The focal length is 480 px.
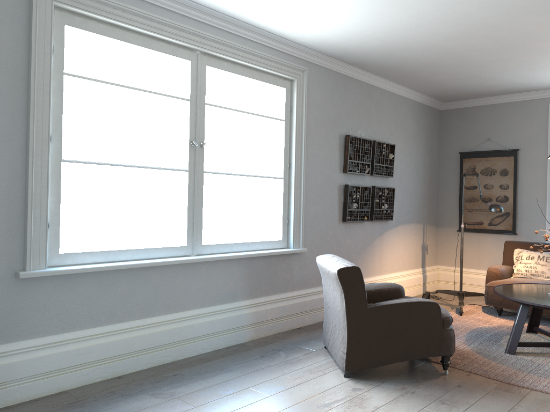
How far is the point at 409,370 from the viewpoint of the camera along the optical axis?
11.5 ft

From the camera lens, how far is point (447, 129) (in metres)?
6.97

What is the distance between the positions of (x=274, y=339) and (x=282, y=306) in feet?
1.15

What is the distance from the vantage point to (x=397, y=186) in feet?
20.1

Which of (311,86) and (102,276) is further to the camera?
(311,86)

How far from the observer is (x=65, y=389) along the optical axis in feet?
9.88

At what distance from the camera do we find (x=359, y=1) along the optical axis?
356cm

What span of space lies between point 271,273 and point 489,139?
396 cm

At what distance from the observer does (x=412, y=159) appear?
6416 mm

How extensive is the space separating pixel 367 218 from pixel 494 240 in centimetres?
216

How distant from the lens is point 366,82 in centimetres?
554

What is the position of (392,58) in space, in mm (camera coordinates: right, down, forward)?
(1213, -1490, 4899)

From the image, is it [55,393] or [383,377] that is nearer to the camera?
[55,393]

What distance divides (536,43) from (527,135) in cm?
216

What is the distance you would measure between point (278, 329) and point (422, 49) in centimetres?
302

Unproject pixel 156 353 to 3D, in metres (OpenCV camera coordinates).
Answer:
(-0.87, 1.11, 3.49)

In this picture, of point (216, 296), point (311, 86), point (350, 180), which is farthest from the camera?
point (350, 180)

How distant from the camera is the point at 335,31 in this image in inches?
165

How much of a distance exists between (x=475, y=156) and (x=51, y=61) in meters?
5.58

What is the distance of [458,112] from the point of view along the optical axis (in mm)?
6860

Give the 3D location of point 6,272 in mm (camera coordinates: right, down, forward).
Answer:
(-1573, 406, 2786)

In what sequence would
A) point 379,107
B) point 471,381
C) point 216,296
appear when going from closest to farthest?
point 471,381 < point 216,296 < point 379,107

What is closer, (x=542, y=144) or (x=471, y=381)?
(x=471, y=381)
